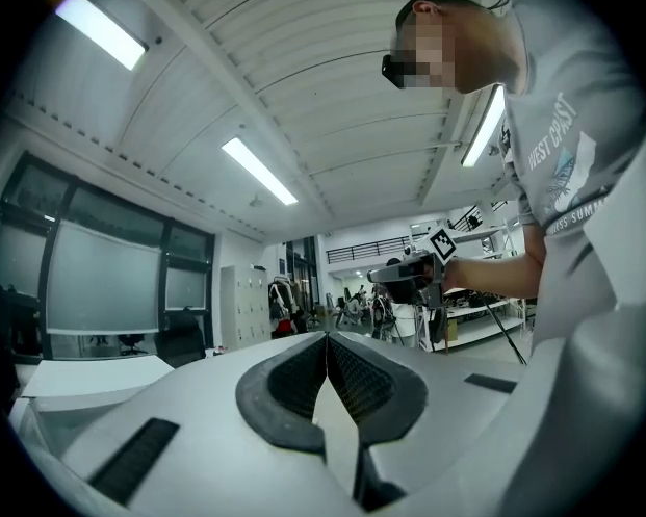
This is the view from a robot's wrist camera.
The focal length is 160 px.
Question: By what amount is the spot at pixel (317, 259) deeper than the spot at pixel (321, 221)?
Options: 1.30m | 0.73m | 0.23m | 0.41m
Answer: 1.30m

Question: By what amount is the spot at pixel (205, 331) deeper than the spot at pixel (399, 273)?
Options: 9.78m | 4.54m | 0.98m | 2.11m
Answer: 2.11m

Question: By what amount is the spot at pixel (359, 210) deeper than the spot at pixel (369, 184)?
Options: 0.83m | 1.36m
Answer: 0.83m

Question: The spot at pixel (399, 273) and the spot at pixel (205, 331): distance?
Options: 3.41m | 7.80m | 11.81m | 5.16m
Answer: 3.41m

